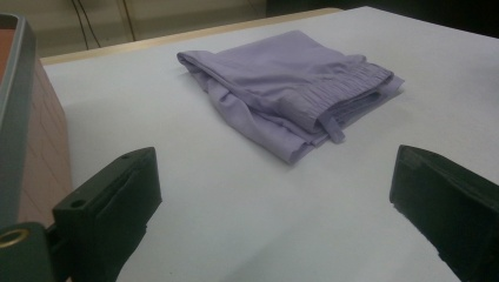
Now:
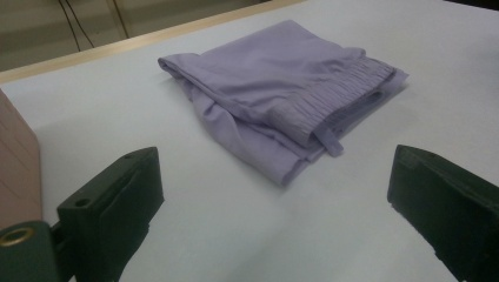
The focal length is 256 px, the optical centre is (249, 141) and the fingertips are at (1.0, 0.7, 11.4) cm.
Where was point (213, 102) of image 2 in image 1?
[228, 92]
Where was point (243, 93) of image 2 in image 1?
[255, 85]
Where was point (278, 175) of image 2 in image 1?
[286, 153]
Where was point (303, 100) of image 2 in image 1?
[310, 91]
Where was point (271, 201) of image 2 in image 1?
[278, 176]
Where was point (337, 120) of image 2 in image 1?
[340, 113]
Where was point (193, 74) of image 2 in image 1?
[210, 67]
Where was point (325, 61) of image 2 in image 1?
[330, 64]
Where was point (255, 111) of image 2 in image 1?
[267, 99]
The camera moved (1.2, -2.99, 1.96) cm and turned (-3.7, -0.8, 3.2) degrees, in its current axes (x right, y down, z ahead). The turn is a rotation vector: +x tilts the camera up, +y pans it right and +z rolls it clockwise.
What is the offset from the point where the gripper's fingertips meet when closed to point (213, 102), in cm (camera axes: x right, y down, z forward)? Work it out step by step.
In image 1: (228, 92)
Lens distortion: small
With the camera's turn undone = (228, 92) rotated by (3.7, 0.8, -3.2) degrees = (228, 76)
Disparity in y = 76 - 102 = -26 px
Pixels from centre = 76 - 141 = -65 px
Depth = (focal length · move down - pixels from centre · move ahead) / disparity = (256 · (-2.99) - (-65) · 1.96) / (-26) = (-765.44 - (-127.4)) / (-26) = -638.04 / (-26) = 24.5 cm
Right of the camera = (x - centre x) · depth / focal length = (213 - 249) · 24.5 / 256 = -3.4 cm
Down from the camera = (y - centre y) · depth / focal length = (102 - 141) · 24.5 / 256 = -3.7 cm
From the fingertips = (right, down, depth) - fingertips = (-3.4, -3.7, 24.5) - (1.0, 0.7, 11.4) = (-4.4, -4.4, 13.1) cm
Between the fingers? no
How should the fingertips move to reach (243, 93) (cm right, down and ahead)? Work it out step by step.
In image 1: (255, 85)
Lens distortion: small
With the camera's turn undone = (255, 85) rotated by (3.7, 0.8, -3.2) degrees = (255, 67)
Disparity in y = 67 - 93 = -26 px
Pixels from centre = 67 - 141 = -74 px
Depth = (focal length · move down - pixels from centre · move ahead) / disparity = (256 · (-2.99) - (-74) · 1.96) / (-26) = (-765.44 - (-145.04)) / (-26) = -620.4 / (-26) = 23.9 cm
Right of the camera = (x - centre x) · depth / focal length = (243 - 249) · 23.9 / 256 = -0.6 cm
Down from the camera = (y - centre y) · depth / focal length = (93 - 141) · 23.9 / 256 = -4.5 cm
From the fingertips = (right, down, depth) - fingertips = (-0.6, -4.5, 23.9) - (1.0, 0.7, 11.4) = (-1.6, -5.2, 12.5) cm
Between the fingers? no
